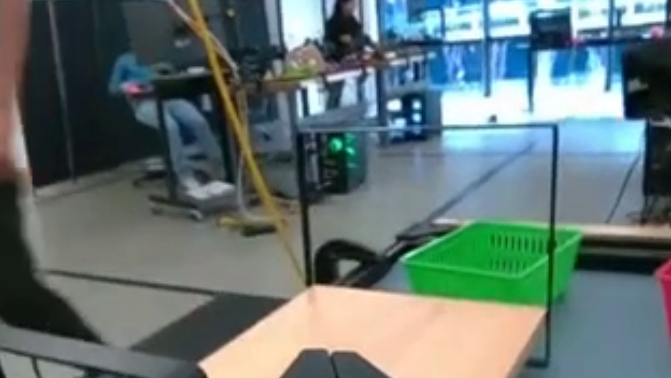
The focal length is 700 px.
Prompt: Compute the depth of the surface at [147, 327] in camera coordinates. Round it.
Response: approx. 321 cm

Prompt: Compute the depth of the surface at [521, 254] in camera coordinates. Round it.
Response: approx. 72 cm

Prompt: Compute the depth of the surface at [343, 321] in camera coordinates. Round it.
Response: approx. 53 cm

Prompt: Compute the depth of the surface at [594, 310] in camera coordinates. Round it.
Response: approx. 65 cm

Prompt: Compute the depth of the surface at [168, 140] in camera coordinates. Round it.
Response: approx. 594 cm

